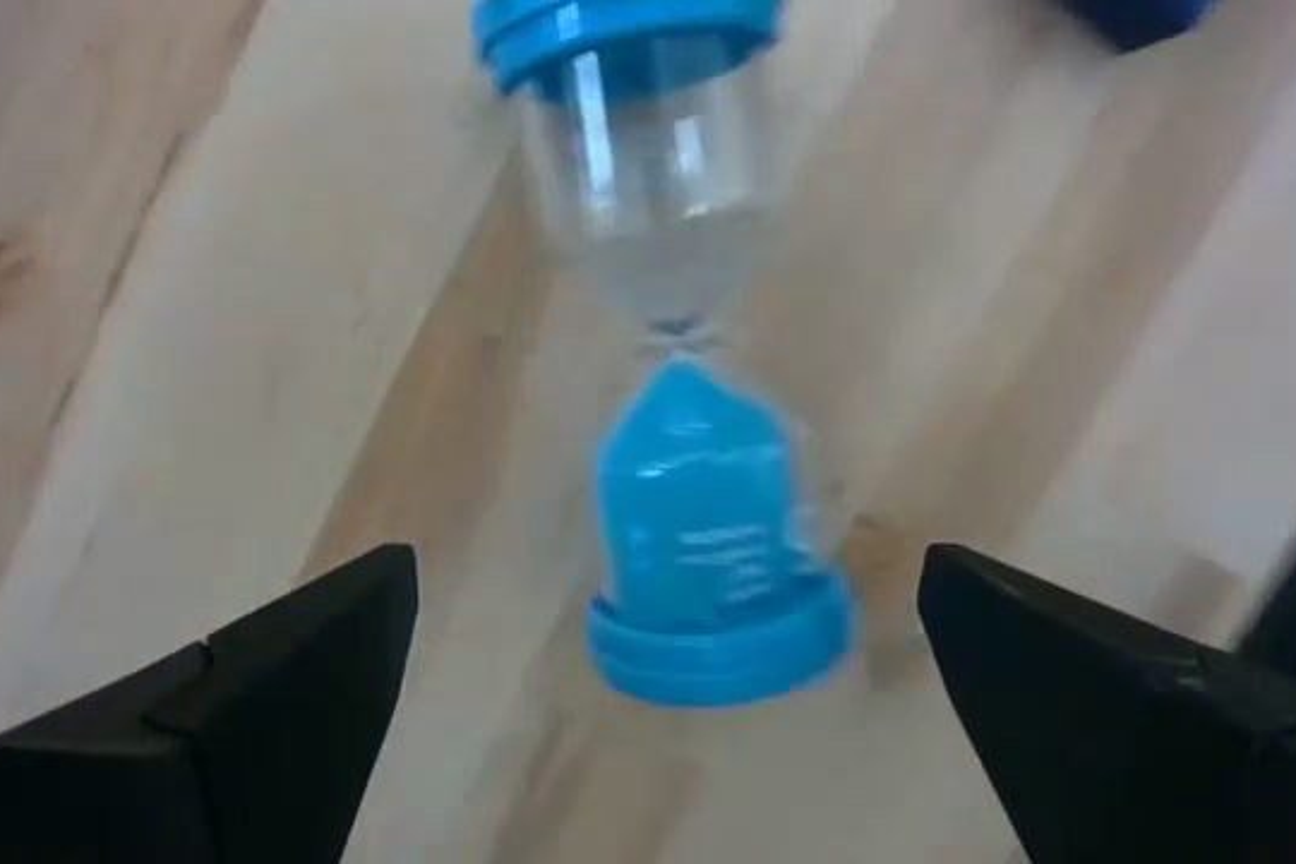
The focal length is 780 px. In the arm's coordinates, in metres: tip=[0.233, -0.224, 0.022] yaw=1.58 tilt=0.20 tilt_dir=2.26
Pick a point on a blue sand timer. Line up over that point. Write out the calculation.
Blue sand timer: pixel (692, 457)
Going straight down, the gripper lands at: (676, 575)
Error right in the picture ≈ 0.001 m
Error up in the picture ≈ 0.018 m
Picture right, in the arm's axes = (cos(yaw), sin(yaw)) = (cos(1.58), sin(1.58)) = (-0.009, 1.000)
Picture up, in the arm's axes = (-sin(yaw), cos(yaw)) = (-1.000, -0.009)
Move = error right × picture right + error up × picture up = 0.001 × (-0.009, 1.000) + 0.018 × (-1.000, -0.009) = (-0.018, 0.001) m
Goal = tip + move = (0.233, -0.224) + (-0.018, 0.001) = (0.215, -0.223) m
Length of the move = √((-0.018)² + 0.001²) = 0.018 m
Lined up to begin with (within 0.02 m)? 0.018 < 0.02, so yes
